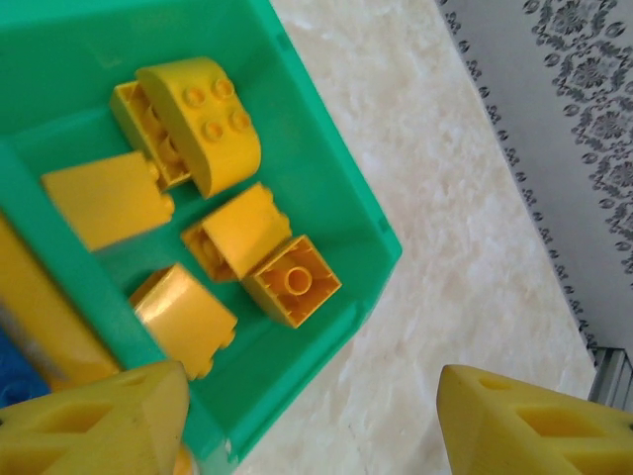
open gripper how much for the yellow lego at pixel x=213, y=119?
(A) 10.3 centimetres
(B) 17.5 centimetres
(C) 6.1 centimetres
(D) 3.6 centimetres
(D)
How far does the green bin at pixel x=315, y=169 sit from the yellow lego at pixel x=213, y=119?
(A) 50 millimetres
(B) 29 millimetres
(A)
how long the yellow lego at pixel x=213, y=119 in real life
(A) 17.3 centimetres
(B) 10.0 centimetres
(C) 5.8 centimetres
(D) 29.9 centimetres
(C)
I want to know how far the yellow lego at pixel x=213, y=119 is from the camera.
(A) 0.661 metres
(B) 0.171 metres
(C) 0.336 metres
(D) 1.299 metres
(B)
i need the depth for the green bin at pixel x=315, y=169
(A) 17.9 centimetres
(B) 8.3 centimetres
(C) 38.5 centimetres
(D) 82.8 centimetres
(A)
